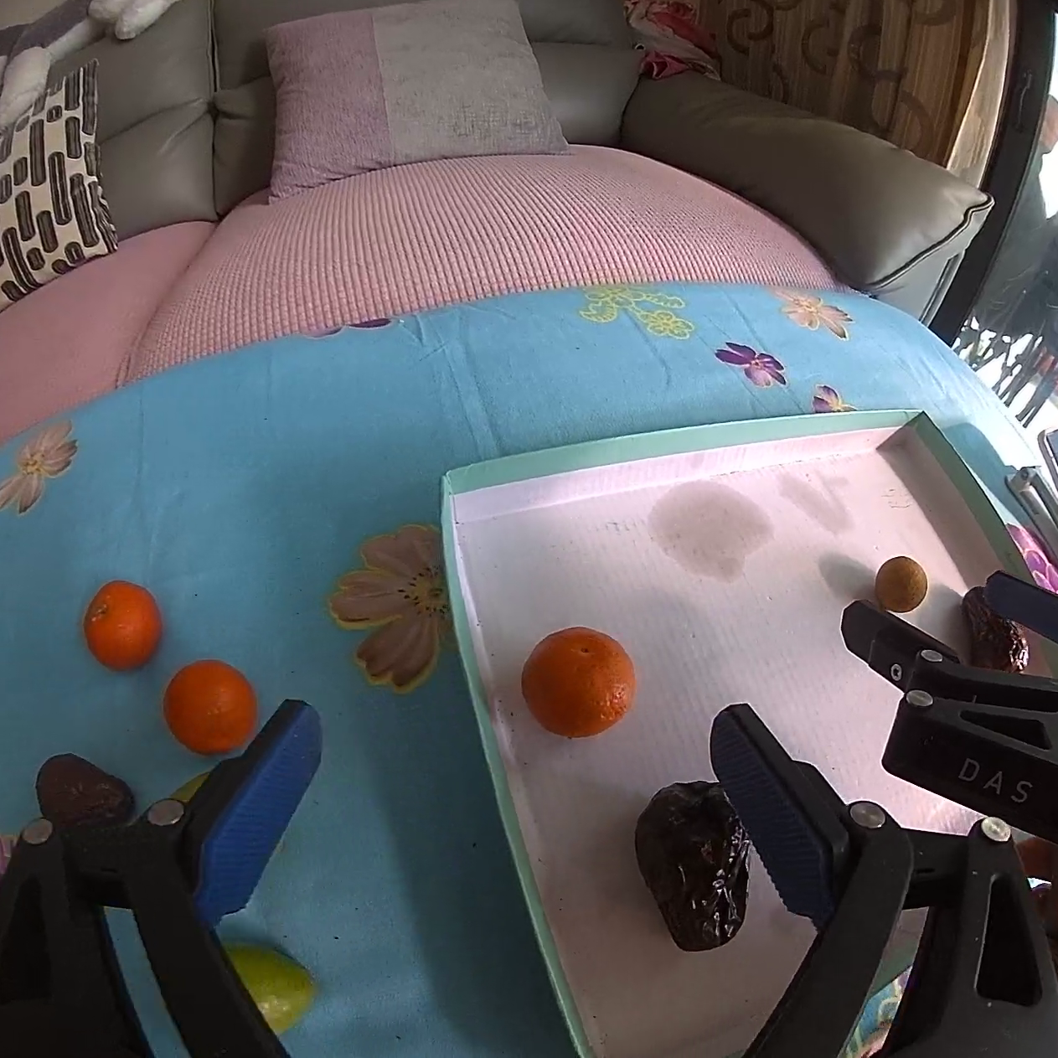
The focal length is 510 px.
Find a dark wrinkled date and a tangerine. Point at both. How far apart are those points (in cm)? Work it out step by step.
Dark wrinkled date: at (691, 840), depth ≈ 12.0 cm
Tangerine: at (579, 681), depth ≈ 14.9 cm
Offset in the image plane ≈ 5.0 cm
Depth offset = 14.9 - 12.0 = 2.9 cm
Distance = √(offset in the image plane² + depth offset²) = √(5.0² + 2.9²) = 5.8 cm
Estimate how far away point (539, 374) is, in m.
0.270
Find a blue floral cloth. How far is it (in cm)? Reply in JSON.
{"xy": [267, 485], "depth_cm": 22.8}
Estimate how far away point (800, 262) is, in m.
0.418
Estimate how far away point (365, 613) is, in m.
0.195
